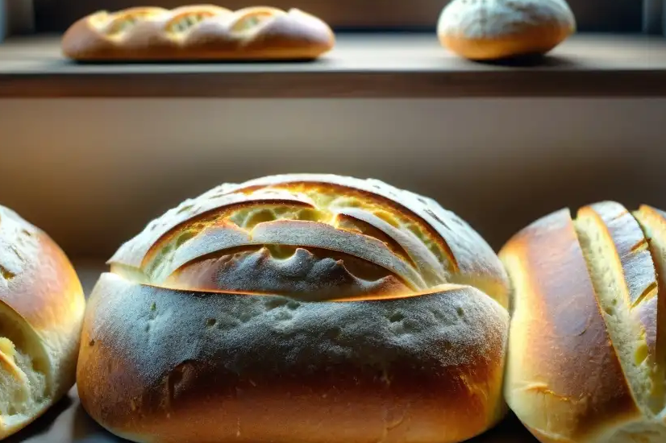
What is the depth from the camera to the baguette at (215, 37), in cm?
120.9
